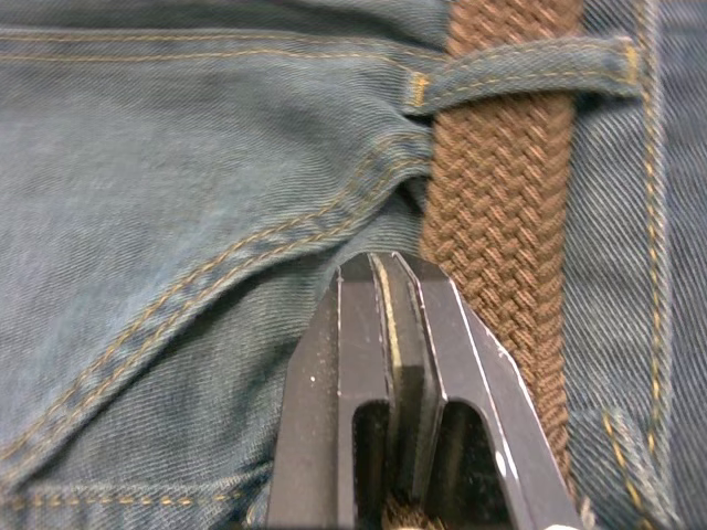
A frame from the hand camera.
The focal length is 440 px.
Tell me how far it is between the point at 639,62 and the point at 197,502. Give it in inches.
About 5.2 inches
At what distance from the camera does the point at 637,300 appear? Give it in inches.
About 3.4 inches
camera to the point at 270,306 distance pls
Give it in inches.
About 3.9 inches
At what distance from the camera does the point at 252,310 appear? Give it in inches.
About 3.8 inches
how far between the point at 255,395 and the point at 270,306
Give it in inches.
About 0.8 inches
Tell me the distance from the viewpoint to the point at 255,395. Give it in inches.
About 3.7 inches
